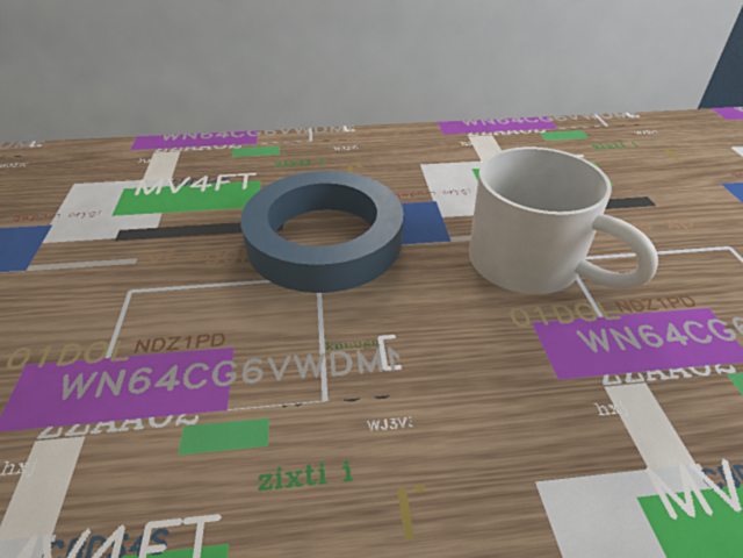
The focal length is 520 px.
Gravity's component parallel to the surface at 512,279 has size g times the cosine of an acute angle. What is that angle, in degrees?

2

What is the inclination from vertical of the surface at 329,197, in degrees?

0

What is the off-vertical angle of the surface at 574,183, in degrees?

1

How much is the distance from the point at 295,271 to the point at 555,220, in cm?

15.7

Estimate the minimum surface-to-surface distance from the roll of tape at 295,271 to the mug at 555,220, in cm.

4.7

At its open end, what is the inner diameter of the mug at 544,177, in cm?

7.4

